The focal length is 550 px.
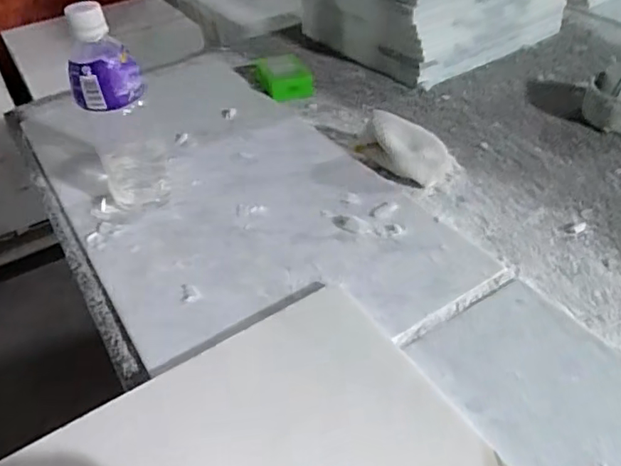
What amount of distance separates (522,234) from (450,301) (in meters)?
0.118

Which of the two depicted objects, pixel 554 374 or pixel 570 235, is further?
pixel 570 235

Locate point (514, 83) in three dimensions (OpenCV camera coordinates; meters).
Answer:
(0.277, -0.203, 0.744)

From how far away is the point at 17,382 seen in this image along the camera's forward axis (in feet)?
5.550

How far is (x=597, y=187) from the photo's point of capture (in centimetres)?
56.4

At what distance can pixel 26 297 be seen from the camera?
1662 millimetres

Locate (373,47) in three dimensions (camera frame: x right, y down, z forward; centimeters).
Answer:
(9.3, -27.2, 80.7)

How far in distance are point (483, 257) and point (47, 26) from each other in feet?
5.893

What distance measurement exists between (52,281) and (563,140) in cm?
148.4

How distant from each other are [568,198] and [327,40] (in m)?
0.496

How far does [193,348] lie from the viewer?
1.482 feet

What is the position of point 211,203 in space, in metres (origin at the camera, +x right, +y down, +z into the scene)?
(-0.105, -0.031, 0.594)

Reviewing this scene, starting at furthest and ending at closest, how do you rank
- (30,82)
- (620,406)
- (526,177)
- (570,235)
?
(30,82) → (526,177) → (570,235) → (620,406)

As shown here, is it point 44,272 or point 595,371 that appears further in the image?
point 44,272

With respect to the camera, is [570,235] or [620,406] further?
[570,235]

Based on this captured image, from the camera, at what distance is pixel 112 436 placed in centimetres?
39.6

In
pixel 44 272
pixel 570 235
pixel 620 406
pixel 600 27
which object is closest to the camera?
pixel 620 406

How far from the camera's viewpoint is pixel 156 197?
1.949 ft

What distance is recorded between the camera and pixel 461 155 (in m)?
0.620

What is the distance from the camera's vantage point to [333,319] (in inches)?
17.74

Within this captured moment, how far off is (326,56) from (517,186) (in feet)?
1.369

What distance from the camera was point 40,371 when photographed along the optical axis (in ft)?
5.556

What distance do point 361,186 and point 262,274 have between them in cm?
15.7
